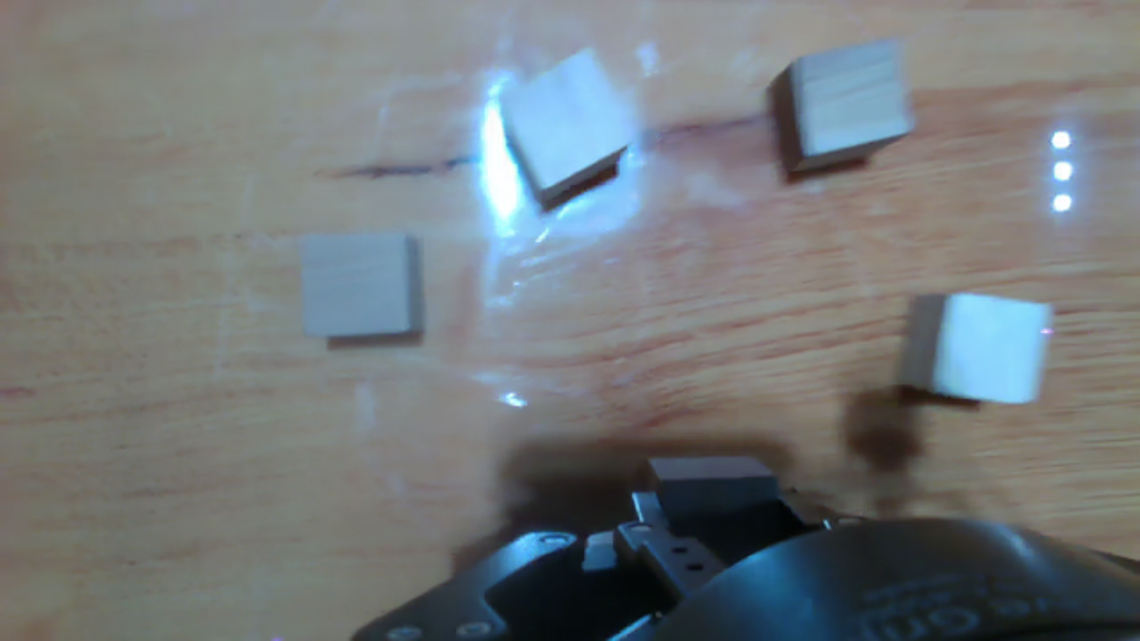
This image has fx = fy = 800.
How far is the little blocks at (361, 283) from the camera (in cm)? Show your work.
Actual size ≈ 3.0 cm
Edge pixels: (359, 233), (364, 336)
Size in the image = √((364 - 359)² + (336 - 233)²) = 103 px
Distance = focal length · actual size / size in the image = 800 · 3.0 / 103 = 23.3 cm
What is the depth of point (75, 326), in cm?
25.8
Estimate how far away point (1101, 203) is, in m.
0.270
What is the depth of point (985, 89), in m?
0.266
